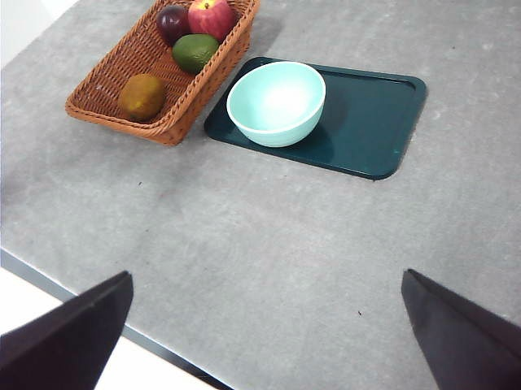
1. How far ahead of the fingertips is the yellow-brown fruit near (142, 96), measured along the gripper's pointing direction?
approximately 41.4 centimetres
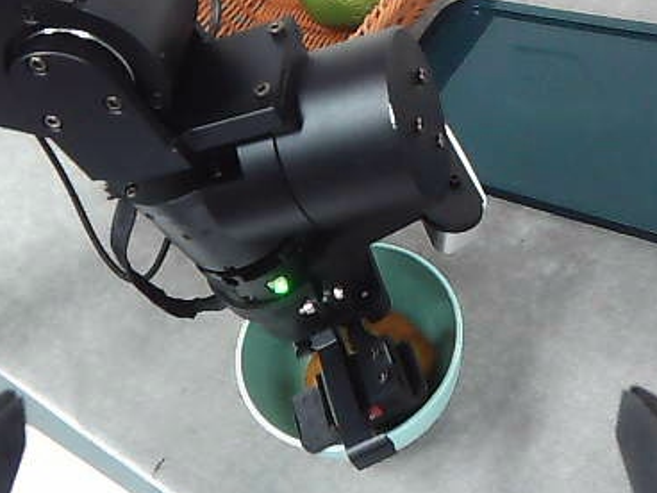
2. How far ahead of the fingertips is the dark teal plate near (627, 124), measured along the gripper's pointing direction?
approximately 38.5 centimetres
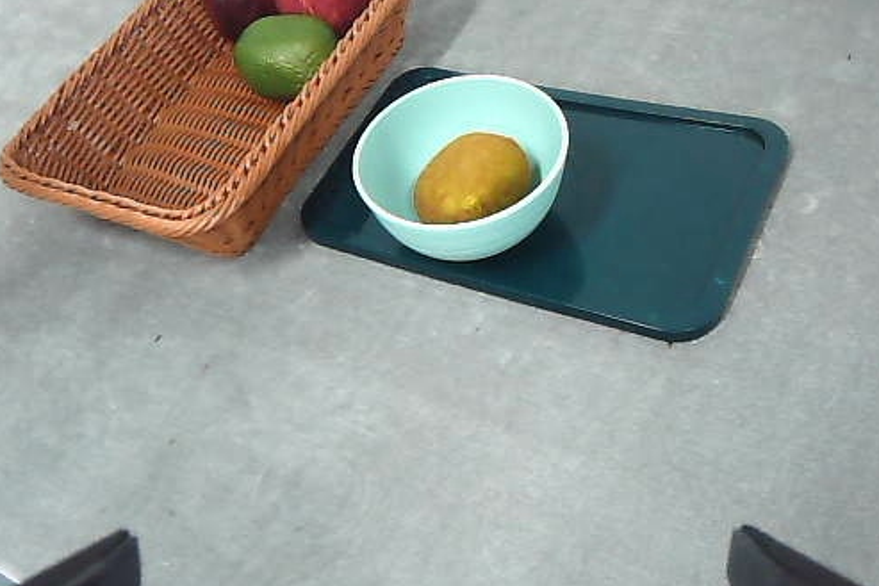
3. How far ahead of the fingertips is the ridged mint bowl near (460, 243), measured along the gripper's pointing direction?
approximately 31.3 centimetres
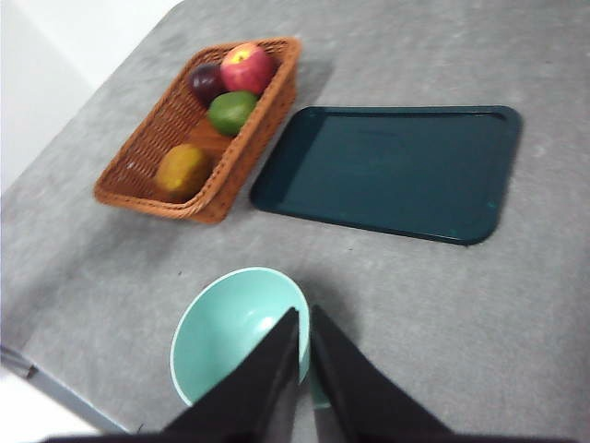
4. How far ahead of the fingertips is the bowl near (235, 332), measured along the gripper's pointing direction?
approximately 21.1 centimetres
